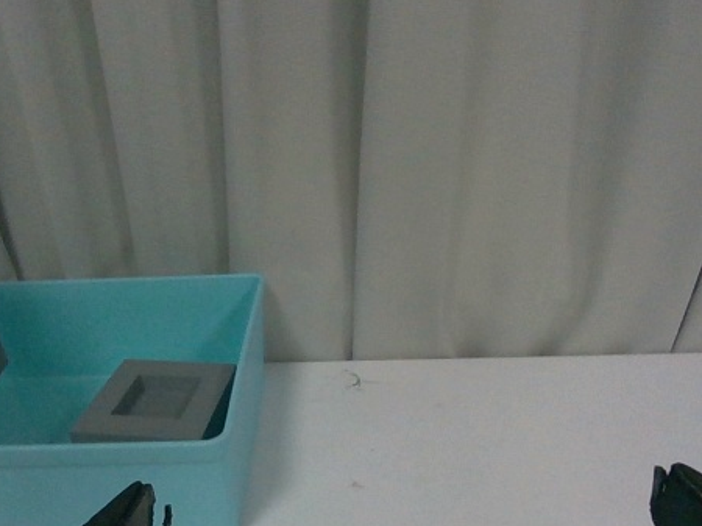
> Which is it in the photo: is the square-recess cube near x=153, y=401 up or down from the box near x=11, y=487?
Options: down | up
up
> The square-recess cube near x=153, y=401 is the target. Which way does the box near x=11, y=487 have to move in the image to reach it, right or left?
Options: left | right
right
